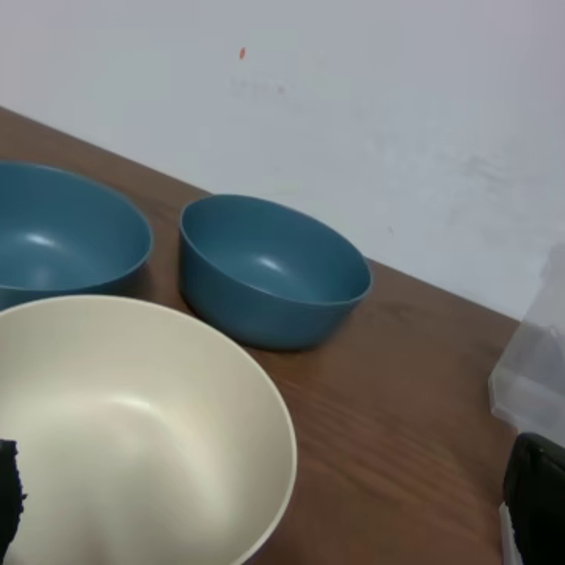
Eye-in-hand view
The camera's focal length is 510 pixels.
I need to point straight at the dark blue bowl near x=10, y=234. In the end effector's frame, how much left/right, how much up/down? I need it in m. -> left by 0.193m and down by 0.070m
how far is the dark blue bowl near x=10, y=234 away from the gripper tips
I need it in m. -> 0.369m
